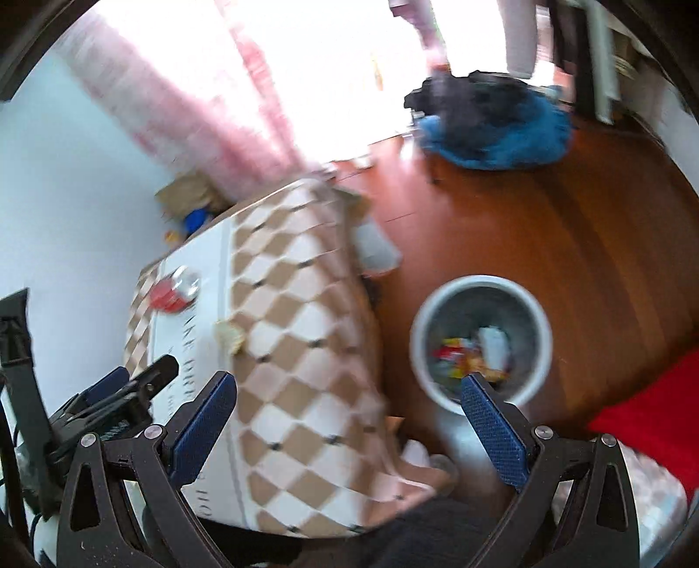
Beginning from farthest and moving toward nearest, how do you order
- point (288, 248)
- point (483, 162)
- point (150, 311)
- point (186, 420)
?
1. point (483, 162)
2. point (150, 311)
3. point (288, 248)
4. point (186, 420)

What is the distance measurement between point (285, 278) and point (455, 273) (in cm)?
55.6

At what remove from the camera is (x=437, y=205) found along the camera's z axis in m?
0.866

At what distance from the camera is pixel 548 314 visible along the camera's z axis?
0.609 metres

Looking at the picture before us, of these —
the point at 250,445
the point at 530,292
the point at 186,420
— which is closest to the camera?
the point at 186,420

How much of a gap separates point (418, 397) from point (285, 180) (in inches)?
24.30

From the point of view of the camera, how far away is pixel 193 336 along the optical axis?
1.384ft

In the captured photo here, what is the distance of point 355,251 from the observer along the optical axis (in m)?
0.709

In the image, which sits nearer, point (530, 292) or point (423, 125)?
point (530, 292)

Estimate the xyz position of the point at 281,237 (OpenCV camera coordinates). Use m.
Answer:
(-0.109, -0.098, 0.426)

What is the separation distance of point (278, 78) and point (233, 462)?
40.04 inches

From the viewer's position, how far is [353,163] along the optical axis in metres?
1.098

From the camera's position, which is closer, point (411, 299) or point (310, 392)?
point (310, 392)

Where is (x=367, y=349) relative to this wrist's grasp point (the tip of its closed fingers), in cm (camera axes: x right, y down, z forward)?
(3.2, 5.0, 31.3)

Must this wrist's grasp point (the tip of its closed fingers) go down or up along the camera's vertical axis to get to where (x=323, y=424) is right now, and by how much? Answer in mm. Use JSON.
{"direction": "down", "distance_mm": 114}

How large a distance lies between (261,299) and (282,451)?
221 mm

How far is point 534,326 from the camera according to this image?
0.402 meters

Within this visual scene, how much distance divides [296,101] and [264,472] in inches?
40.58

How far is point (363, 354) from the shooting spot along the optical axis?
0.420 m

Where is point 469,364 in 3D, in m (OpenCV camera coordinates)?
(0.285, 0.156, 0.572)

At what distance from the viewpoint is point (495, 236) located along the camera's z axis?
2.463 feet

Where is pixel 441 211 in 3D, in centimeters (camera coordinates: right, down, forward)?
(32.2, -29.4, 85.1)

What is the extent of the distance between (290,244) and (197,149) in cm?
66.5

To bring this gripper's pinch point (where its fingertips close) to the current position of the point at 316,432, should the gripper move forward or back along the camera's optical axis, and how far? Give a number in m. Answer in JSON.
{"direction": "forward", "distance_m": 0.161}

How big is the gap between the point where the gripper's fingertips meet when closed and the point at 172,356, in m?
0.132

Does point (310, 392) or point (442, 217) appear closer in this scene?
point (310, 392)

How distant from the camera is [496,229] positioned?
757 millimetres
